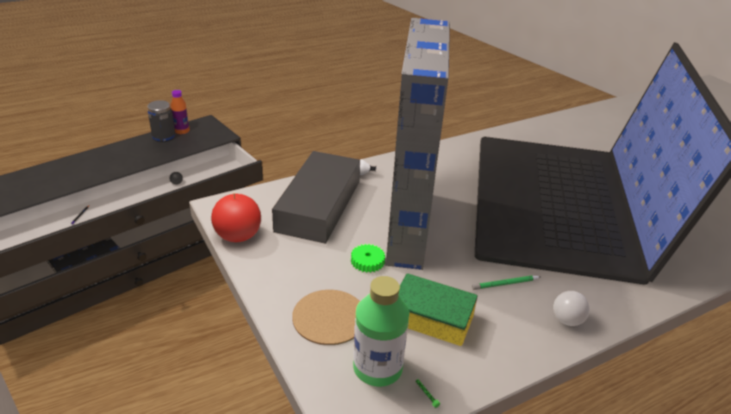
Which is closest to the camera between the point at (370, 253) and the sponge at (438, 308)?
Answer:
sponge at (438, 308)
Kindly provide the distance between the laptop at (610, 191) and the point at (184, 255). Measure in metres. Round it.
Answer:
1.56
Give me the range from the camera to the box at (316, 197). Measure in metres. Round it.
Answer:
0.90
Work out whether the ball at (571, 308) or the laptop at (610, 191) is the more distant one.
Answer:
laptop
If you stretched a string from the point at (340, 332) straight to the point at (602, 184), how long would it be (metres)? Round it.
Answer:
0.54
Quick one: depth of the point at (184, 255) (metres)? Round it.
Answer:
2.16
